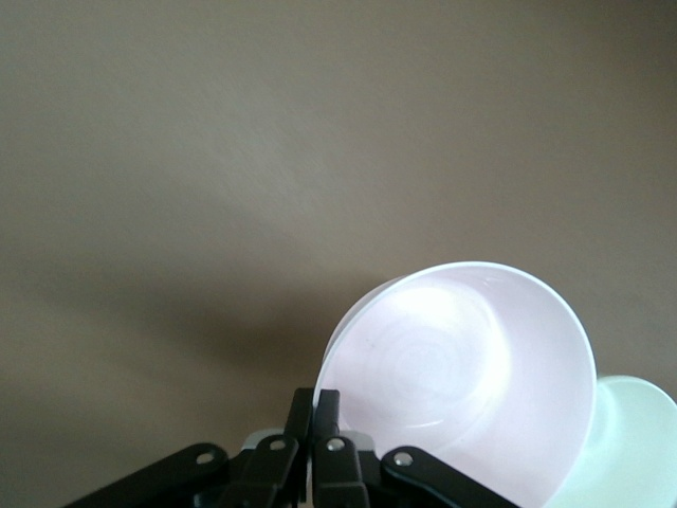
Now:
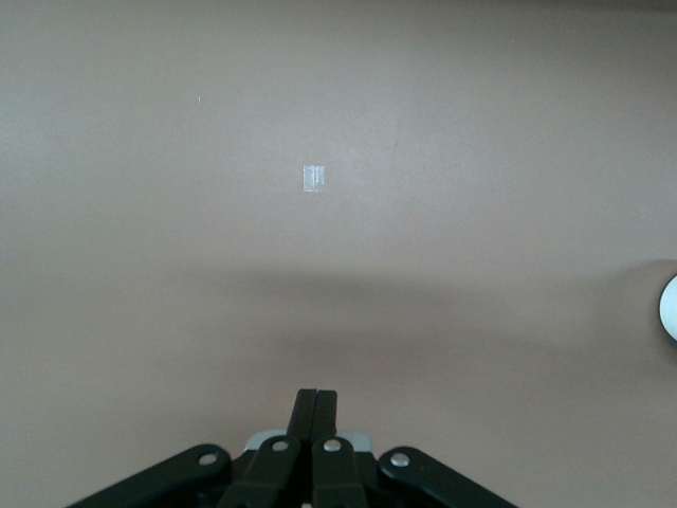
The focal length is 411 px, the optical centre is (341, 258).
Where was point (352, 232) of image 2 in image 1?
[41, 83]
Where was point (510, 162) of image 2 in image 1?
[374, 83]
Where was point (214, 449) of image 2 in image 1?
on the gripper
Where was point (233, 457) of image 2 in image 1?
on the gripper
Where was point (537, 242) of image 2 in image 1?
[374, 236]
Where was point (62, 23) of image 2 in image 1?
out of view
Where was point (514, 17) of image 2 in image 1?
out of view
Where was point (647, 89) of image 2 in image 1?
[602, 66]
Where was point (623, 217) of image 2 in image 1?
[514, 245]
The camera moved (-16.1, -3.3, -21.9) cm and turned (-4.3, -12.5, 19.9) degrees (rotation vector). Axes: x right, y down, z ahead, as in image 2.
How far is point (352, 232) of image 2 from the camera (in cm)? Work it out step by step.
Match in image 1: (41, 83)
Lens distortion: small
With the camera's turn undone = (41, 83) rotated by (4.3, 12.5, -19.9) degrees = (115, 159)
Parallax in x = 115 − 352 = -237 px
Pixels from centre = 115 − 341 = -226 px
Depth = (focal length × move right − pixels from centre × move ahead) ÷ parallax = (411 × (-16.1) − (-226) × (-21.9)) ÷ (-237) = (-6617.1 − 4949.4) ÷ (-237) = -11566.5 ÷ (-237) = 48.8 cm
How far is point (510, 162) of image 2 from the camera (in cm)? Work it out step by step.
Match in image 1: (374, 83)
Lens distortion: small
With the camera's turn undone = (374, 83) rotated by (4.3, 12.5, -19.9) degrees = (396, 24)
Parallax in y = 24 − 162 = -138 px
Pixels from centre = 24 − 258 = -234 px
Depth = (focal length × move down − pixels from centre × move ahead) ÷ parallax = (411 × (-3.3) − (-234) × (-21.9)) ÷ (-138) = (-1356.3 − 5124.6) ÷ (-138) = -6480.9 ÷ (-138) = 47.0 cm
